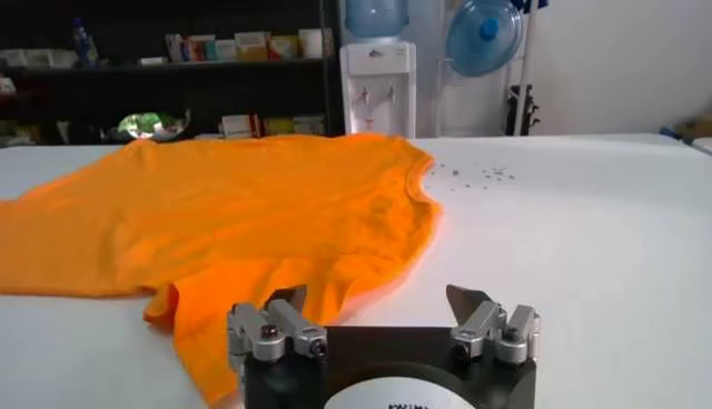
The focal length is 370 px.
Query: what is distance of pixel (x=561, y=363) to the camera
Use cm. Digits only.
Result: 21.9
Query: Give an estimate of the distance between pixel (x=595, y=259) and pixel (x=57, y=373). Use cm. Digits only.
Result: 40.8
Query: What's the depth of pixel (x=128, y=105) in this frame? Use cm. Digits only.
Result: 200.8
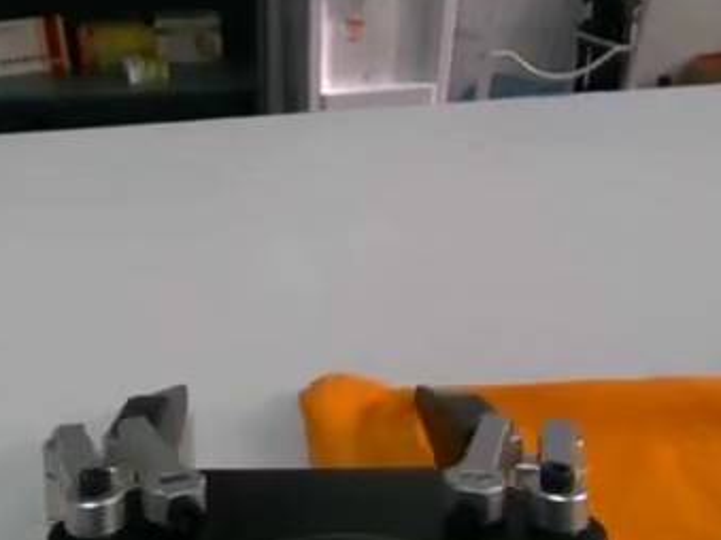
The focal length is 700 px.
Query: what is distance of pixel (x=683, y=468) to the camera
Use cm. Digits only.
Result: 22.4
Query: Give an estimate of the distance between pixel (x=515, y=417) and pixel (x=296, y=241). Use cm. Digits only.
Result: 12.7
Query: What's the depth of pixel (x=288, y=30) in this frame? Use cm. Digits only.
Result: 143.8
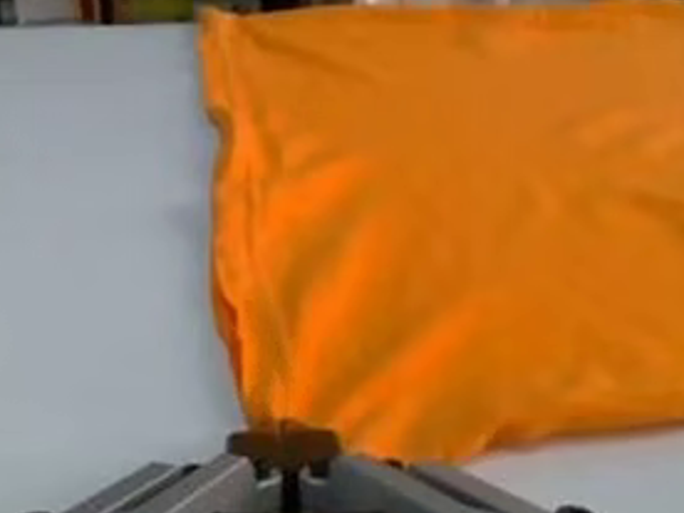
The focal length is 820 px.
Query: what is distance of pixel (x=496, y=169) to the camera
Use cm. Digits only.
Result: 39.1
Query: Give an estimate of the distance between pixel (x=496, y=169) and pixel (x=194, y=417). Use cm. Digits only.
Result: 20.9
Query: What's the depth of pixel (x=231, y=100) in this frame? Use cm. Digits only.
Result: 44.3
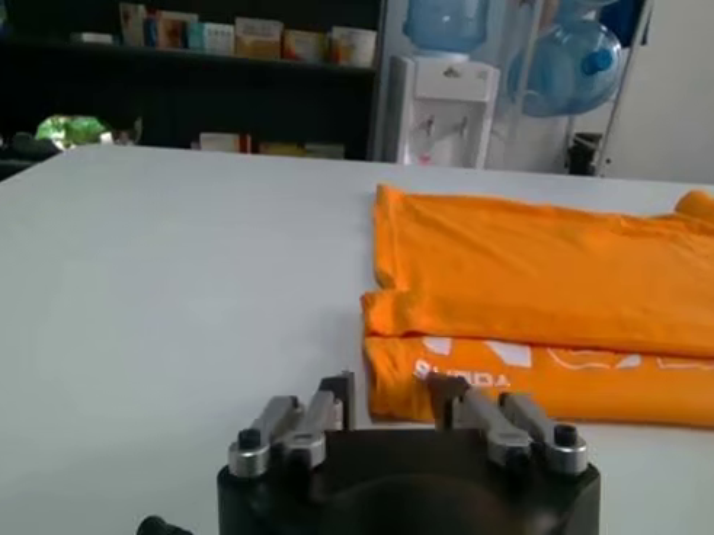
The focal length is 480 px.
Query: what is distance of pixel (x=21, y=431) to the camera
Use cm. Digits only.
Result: 19.6
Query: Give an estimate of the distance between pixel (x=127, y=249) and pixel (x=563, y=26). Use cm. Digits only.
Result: 161.7
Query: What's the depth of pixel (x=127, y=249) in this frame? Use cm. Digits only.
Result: 34.9
